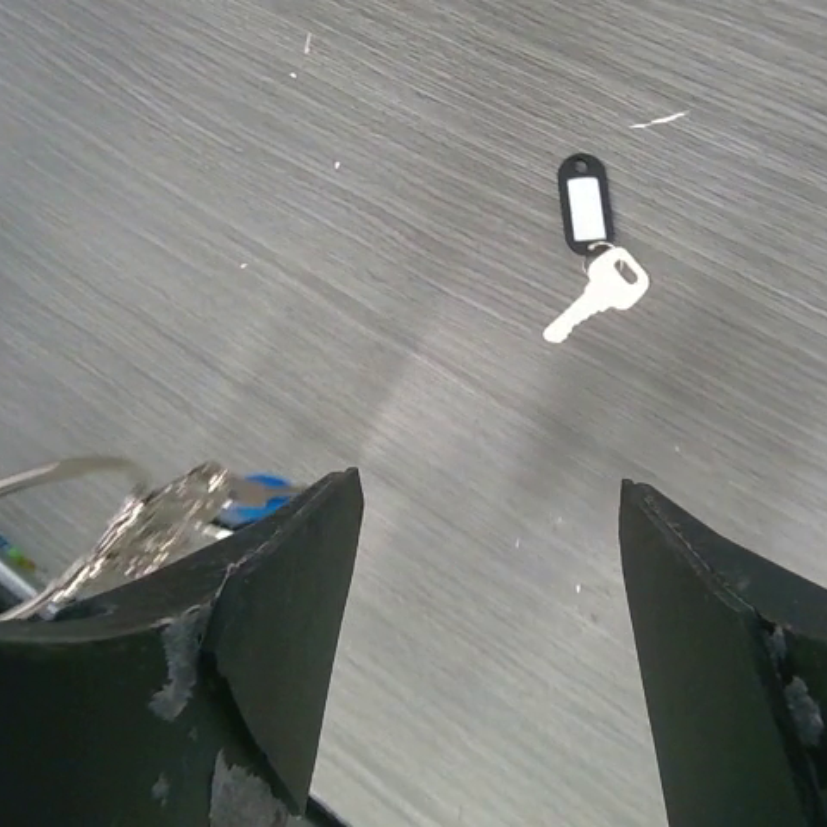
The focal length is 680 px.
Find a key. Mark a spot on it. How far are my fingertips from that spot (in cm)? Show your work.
Where the fingertips would meet: pixel (486, 494), depth: about 14.9 cm
Key: pixel (609, 292), depth: about 30.4 cm
Forward = object depth - fingertip depth = 30.4 - 14.9 = 15.5 cm
Right of the fingertips: about 5.2 cm
Down from the fingertips: about -7.2 cm
Straight-line distance = sqrt(forward^2 + right^2 + down^2) = sqrt(15.5^2 + 5.2^2 + (-7.2)^2) = 17.9 cm
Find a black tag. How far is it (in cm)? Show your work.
Location: (583, 176)
Edge pixels: (562, 206), (608, 200)
Apparent size = sqrt((608 - 562)^2 + (206 - 200)^2) = 46 px
Real size: about 2.1 cm
Distance = focal length * real size / apparent size = 680 * 2.1 / 46 = 31.0 cm
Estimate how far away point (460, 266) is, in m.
0.324
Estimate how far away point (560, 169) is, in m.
0.304
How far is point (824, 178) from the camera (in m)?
0.282
